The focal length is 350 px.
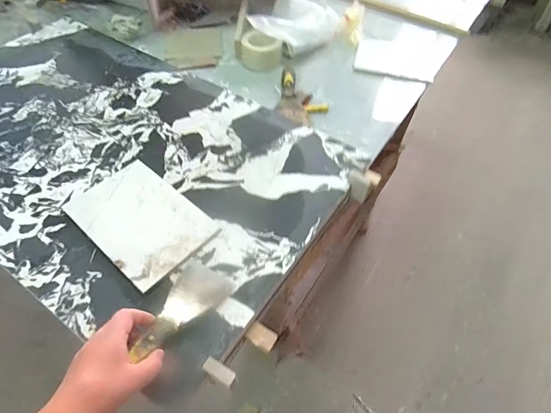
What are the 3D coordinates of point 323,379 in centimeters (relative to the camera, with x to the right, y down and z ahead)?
(17.6, 63.5, 128.8)

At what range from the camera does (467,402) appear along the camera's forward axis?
1.209m

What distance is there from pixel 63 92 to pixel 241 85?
0.397 m

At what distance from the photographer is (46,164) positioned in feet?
2.155

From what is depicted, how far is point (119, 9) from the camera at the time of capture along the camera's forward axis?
1071 millimetres

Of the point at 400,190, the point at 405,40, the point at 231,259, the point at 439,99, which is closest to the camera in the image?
the point at 231,259

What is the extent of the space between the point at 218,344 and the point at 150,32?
0.915 m

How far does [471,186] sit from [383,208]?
1.551 ft

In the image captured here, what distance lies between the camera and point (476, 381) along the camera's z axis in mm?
1226

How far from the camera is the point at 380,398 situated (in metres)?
1.280

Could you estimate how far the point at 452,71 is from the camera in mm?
2416

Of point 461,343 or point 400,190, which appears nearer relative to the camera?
point 461,343

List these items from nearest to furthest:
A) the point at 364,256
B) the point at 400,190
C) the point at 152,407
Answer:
the point at 152,407
the point at 364,256
the point at 400,190

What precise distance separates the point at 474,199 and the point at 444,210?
18.1 cm

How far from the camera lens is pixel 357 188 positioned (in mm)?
627

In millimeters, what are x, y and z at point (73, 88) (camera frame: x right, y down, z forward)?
(-454, -265, 793)

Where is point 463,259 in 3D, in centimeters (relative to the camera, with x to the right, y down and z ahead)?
(77.9, 22.1, 145.8)

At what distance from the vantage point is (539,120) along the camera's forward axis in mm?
1875

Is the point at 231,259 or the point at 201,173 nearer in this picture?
the point at 231,259

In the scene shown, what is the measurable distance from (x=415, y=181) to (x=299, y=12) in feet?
3.775

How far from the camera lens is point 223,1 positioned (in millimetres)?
1063

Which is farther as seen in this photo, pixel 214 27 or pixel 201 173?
pixel 214 27

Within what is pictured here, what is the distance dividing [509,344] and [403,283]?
48.4 cm
